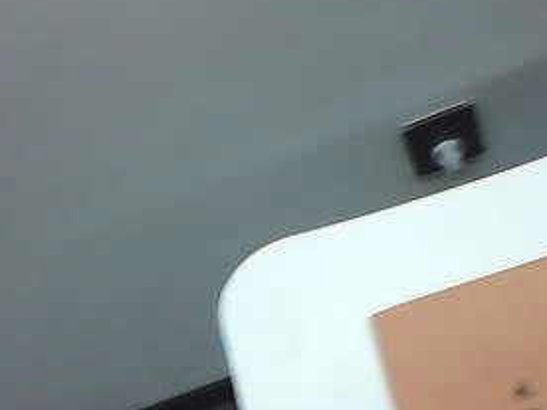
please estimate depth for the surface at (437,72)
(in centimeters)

96.8 centimeters

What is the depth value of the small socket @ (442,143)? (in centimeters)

104.4 centimeters

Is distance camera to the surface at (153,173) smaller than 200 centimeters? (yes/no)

Yes

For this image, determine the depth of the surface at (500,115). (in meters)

1.034 meters

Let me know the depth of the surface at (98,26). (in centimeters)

85.4 centimeters

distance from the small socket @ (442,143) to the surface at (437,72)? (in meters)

0.106 meters

